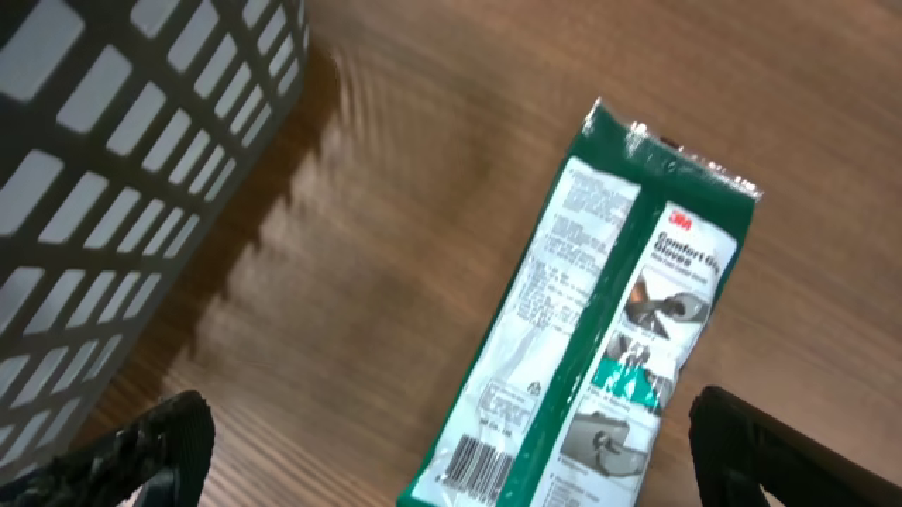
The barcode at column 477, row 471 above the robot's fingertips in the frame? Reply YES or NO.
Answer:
NO
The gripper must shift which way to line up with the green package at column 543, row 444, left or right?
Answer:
right
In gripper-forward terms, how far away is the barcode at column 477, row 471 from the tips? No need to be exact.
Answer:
0.12 m
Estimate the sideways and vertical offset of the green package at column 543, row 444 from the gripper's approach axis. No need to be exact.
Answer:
right by 0.06 m and down by 0.16 m
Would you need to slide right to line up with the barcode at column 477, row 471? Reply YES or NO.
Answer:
YES
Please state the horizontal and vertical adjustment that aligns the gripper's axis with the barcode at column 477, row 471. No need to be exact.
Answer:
right by 0.01 m and down by 0.16 m
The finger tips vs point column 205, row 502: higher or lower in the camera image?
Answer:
higher
